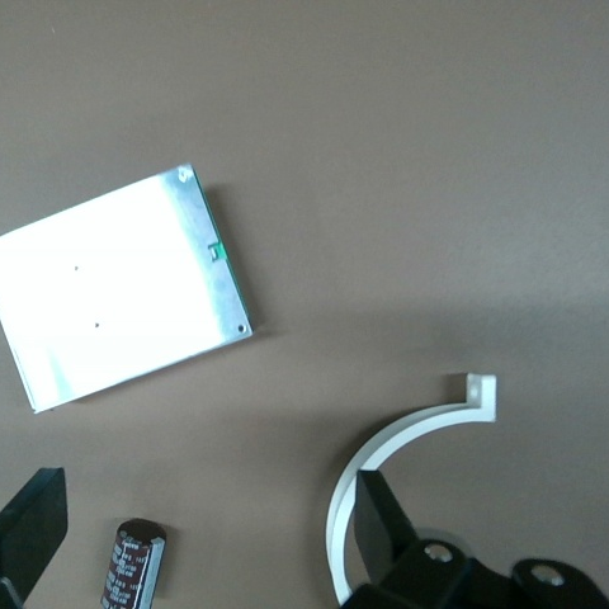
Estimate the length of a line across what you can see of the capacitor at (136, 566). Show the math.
Actual size ≈ 2.8 cm
Opposite edges: (111, 561), (158, 571)
Apparent size = √((158 − 111)² + (571 − 561)²) = 48 px
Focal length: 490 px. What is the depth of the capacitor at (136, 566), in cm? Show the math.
Depth = focal length × actual size ÷ apparent size = 490 × 2.8 ÷ 48 = 28.6 cm
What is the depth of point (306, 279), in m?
0.300
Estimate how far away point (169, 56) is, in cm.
30.4
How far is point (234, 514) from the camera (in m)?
0.304
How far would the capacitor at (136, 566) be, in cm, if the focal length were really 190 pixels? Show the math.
Depth = focal length × actual size ÷ apparent size = 190 × 2.8 ÷ 48 = 11.1 cm
